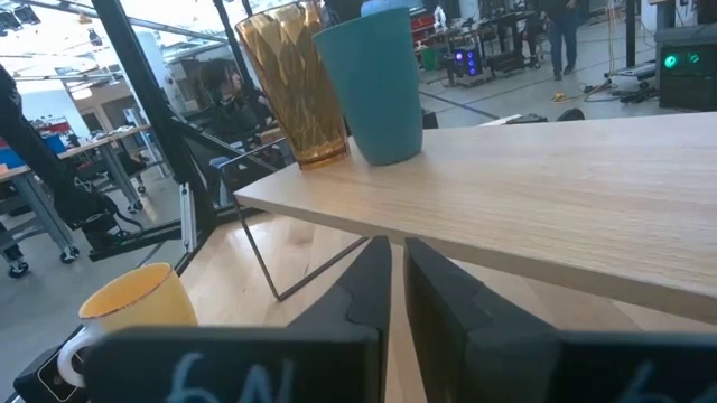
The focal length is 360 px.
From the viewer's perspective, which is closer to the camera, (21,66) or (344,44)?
(344,44)

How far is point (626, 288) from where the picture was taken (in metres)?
0.130

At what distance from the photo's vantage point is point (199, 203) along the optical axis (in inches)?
25.96

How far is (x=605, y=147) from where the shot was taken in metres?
0.245

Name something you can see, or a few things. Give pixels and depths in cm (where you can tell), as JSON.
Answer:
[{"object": "shelf board", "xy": [538, 191], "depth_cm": 21.0}, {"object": "thin dark end panel", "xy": [263, 263]}]

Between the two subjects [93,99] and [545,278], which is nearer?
[545,278]

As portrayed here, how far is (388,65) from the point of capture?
0.975 ft

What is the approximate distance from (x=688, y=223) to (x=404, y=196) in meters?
0.150

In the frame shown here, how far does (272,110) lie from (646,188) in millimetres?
343

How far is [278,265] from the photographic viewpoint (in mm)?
500

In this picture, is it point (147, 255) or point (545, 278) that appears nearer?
point (545, 278)

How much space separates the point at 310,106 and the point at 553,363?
0.375 metres

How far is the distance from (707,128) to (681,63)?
9.922ft

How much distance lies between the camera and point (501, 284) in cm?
35.4

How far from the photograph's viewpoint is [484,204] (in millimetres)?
213

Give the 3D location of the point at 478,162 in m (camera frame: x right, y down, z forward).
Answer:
(0.092, -0.028, 0.277)

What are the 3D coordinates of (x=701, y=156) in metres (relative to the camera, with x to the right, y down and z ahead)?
(0.195, -0.024, 0.201)

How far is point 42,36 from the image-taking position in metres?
2.641
